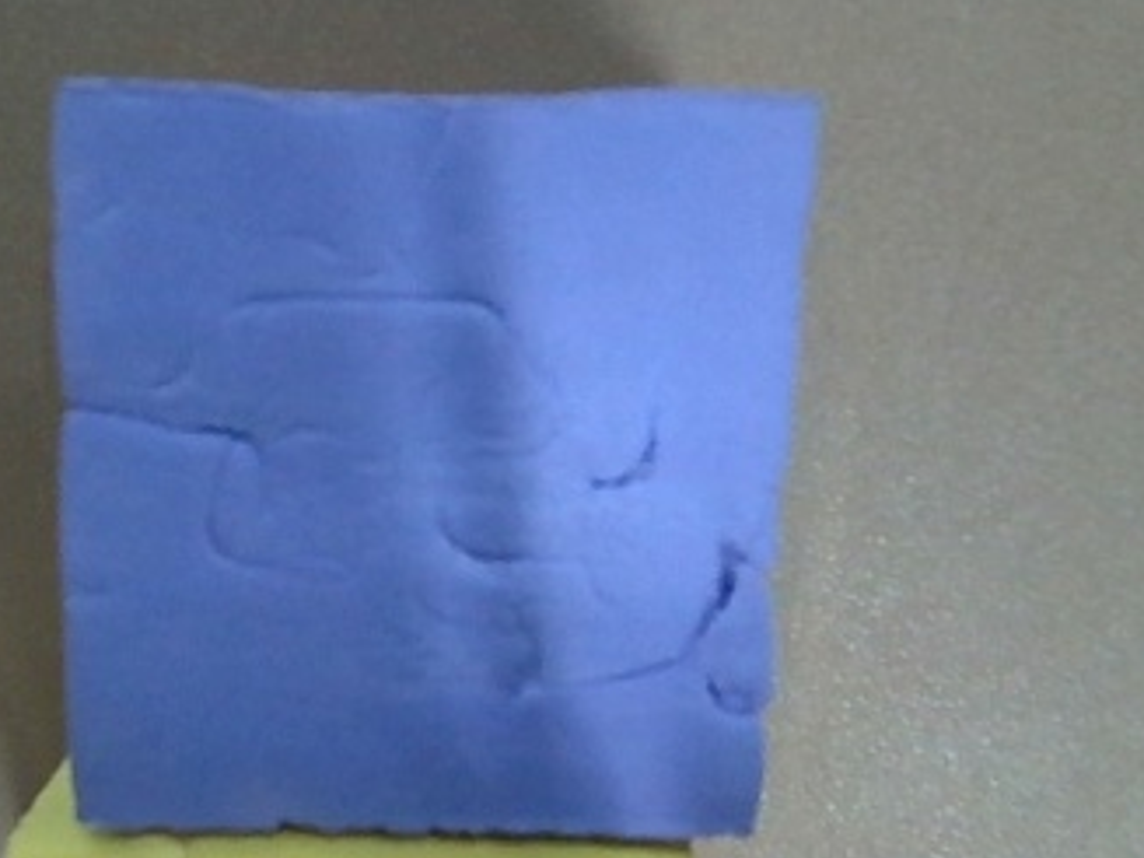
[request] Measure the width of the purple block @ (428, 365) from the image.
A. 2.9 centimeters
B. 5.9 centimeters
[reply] B.
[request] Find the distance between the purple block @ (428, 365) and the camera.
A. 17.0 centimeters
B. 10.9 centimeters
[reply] B.
